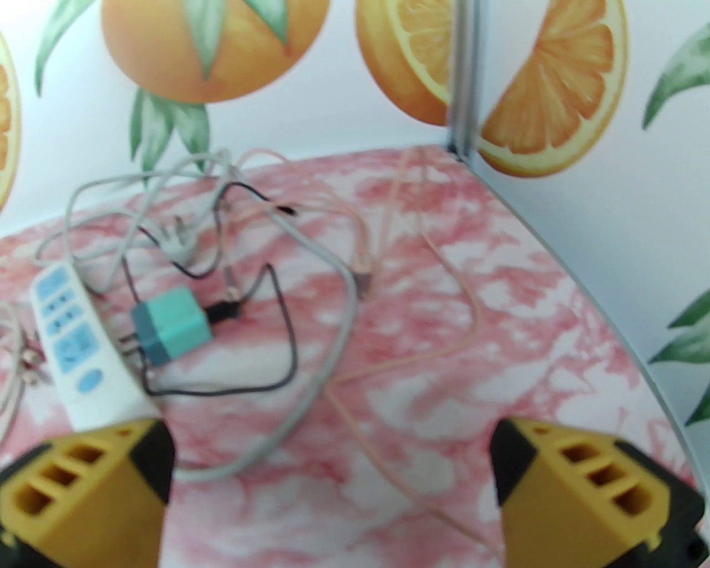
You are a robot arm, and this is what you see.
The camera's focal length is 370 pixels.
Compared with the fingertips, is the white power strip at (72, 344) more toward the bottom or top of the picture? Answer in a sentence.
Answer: The white power strip at (72, 344) is nearer the top of the picture than the fingertips.
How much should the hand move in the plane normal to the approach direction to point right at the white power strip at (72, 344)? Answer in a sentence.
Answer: The gripper should go 17.3 cm to the left and 4.6 cm down.
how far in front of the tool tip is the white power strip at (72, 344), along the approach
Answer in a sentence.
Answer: That'd be 9.0 cm.
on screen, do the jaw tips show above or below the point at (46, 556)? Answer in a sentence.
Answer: The jaw tips appear above the point at (46, 556) in the image.
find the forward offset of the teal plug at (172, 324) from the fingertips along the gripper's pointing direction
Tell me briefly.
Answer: 11.2 cm in the pointing direction.
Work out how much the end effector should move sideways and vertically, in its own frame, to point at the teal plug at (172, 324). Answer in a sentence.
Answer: To center the teal plug at (172, 324) on the tool axis, the gripper moves 10.0 cm to the left and 4.0 cm down.
